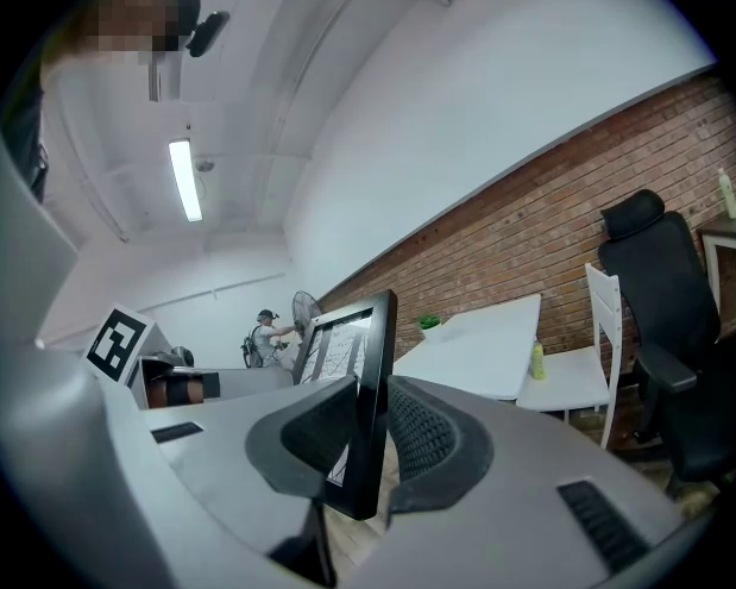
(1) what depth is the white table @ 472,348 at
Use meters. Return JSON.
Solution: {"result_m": 0.65}
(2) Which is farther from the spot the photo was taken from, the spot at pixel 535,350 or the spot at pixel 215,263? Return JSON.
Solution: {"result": "spot at pixel 215,263"}
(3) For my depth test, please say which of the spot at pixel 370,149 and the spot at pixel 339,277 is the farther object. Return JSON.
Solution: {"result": "spot at pixel 339,277"}
